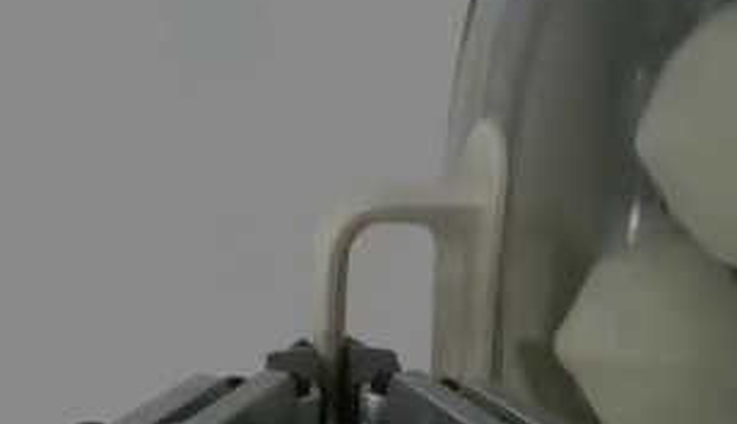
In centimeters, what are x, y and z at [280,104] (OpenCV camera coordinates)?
(-5.3, -6.3, 46.3)

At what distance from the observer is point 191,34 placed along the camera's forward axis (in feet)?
1.460

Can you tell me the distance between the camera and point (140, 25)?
0.438 m

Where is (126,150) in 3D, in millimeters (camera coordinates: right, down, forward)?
(-142, -36, 451)

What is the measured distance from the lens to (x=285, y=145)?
46.8 centimetres

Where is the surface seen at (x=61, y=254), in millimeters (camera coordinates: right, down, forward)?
(-182, 25, 456)

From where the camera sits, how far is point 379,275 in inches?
19.57

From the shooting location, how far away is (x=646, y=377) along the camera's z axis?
0.884ft

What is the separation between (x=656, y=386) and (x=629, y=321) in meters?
0.026

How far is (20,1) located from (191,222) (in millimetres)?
160

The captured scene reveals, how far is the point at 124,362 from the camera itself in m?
0.478

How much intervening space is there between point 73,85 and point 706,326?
346 millimetres

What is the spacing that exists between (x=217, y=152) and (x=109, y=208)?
0.072m

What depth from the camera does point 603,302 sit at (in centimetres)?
28.4

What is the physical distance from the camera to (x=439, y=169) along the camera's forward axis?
48.8 centimetres

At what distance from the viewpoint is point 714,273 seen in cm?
26.0
